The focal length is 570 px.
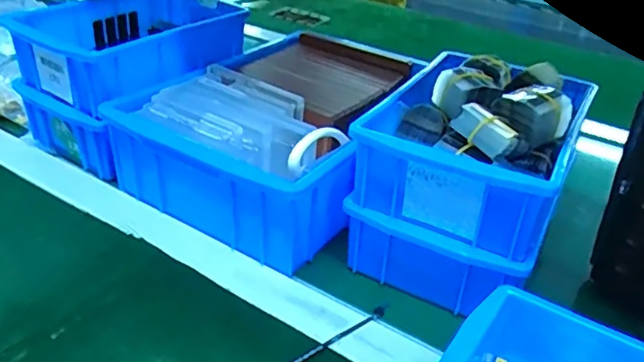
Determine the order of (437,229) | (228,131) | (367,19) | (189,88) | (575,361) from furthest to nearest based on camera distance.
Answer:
(367,19) → (189,88) → (228,131) → (437,229) → (575,361)

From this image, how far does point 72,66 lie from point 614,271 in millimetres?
459

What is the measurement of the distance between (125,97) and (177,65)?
78 mm

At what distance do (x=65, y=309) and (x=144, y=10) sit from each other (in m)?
0.373

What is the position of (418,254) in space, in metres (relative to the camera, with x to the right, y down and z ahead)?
(0.067, 0.051, 0.398)

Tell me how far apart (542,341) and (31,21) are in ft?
1.653

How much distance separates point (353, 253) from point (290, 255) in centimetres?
4.8

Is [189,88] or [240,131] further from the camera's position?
[189,88]

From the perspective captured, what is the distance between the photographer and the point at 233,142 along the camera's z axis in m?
0.459

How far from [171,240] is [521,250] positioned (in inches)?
10.38

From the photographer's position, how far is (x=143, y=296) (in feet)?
1.287

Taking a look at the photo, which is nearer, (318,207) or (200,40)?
(318,207)

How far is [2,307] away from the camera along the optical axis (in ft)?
1.238

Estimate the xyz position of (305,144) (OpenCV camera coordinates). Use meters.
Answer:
(-0.013, -0.028, 0.444)

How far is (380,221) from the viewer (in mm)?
395

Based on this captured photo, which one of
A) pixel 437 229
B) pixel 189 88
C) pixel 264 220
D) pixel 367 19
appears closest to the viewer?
pixel 437 229

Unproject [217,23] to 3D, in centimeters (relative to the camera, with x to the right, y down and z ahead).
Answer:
(-10.4, -15.6, 56.8)

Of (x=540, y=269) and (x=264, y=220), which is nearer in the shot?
(x=264, y=220)

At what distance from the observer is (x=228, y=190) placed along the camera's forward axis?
410 millimetres

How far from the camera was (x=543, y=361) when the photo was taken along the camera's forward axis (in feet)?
1.122

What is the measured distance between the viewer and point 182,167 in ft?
1.437

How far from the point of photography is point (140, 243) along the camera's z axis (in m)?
0.440

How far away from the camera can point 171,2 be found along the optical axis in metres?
0.657
